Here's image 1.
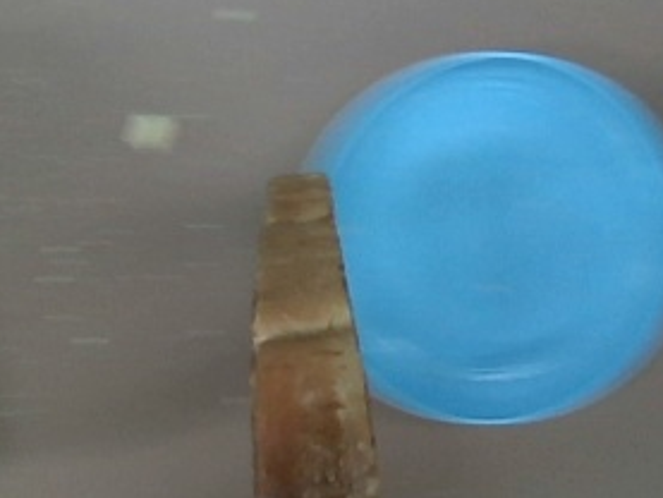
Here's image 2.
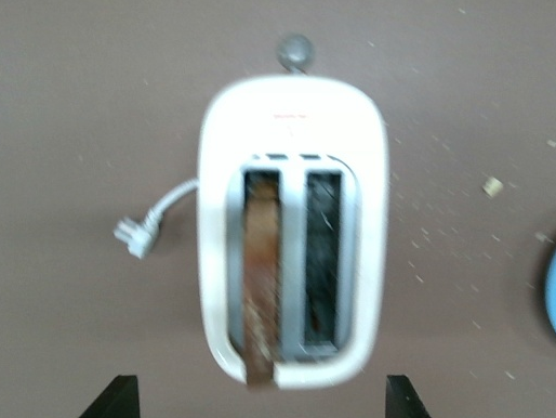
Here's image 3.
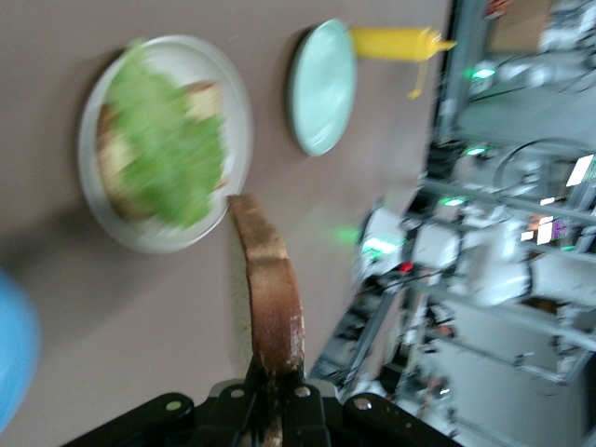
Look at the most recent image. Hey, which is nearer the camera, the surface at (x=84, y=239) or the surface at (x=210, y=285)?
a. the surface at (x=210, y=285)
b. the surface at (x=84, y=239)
b

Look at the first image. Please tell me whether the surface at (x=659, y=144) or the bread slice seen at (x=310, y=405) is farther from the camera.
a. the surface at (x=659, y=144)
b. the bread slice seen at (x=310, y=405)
a

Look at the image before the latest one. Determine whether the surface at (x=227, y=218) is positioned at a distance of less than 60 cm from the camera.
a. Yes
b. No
a

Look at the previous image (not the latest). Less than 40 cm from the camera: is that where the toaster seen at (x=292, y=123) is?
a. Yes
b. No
a

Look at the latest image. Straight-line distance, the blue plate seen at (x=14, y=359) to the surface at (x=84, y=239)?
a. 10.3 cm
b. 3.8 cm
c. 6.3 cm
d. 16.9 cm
a

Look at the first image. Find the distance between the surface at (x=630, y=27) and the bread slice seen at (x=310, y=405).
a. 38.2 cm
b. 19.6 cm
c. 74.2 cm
a

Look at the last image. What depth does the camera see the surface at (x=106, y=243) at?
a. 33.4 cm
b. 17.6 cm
a

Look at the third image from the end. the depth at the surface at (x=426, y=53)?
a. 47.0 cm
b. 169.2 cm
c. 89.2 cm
a

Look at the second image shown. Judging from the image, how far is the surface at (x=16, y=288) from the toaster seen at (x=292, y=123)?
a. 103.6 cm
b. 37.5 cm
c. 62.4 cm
b

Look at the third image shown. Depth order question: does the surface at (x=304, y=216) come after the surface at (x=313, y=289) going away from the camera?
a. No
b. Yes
a

